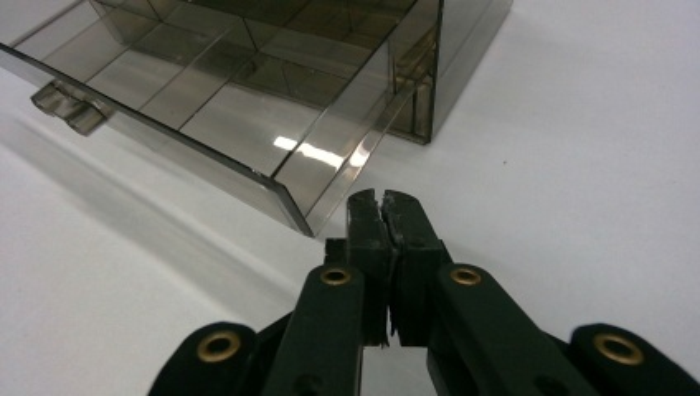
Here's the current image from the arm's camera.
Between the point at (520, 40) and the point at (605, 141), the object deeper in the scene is the point at (520, 40).
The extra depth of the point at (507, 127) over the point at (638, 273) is 4.5 centimeters.
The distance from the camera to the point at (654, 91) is 16.9 centimeters.
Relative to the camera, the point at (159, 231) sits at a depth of 15.7 centimeters.
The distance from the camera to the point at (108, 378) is 12.3 centimeters.
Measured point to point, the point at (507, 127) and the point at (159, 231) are 16.5 centimeters apart.
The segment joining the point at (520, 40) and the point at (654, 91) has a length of 7.1 centimeters.
